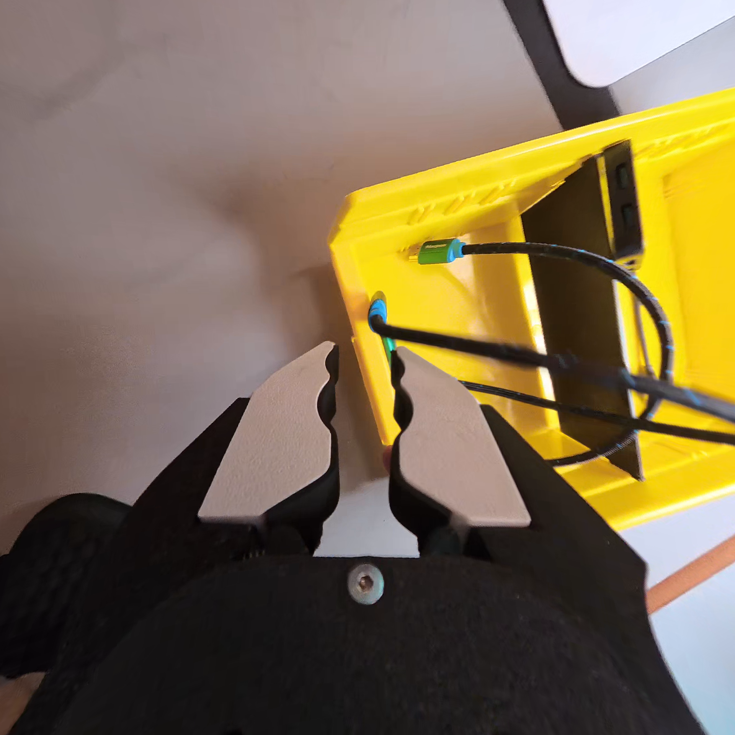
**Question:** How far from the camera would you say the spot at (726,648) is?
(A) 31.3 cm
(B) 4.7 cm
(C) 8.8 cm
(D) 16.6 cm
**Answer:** (A) 31.3 cm

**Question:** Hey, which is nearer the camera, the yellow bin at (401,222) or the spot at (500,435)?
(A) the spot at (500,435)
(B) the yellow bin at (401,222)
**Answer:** (A) the spot at (500,435)

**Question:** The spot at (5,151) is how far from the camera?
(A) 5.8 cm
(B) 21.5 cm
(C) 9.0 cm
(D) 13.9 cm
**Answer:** (B) 21.5 cm

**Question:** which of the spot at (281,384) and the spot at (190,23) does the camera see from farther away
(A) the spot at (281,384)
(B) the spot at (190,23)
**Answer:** (B) the spot at (190,23)

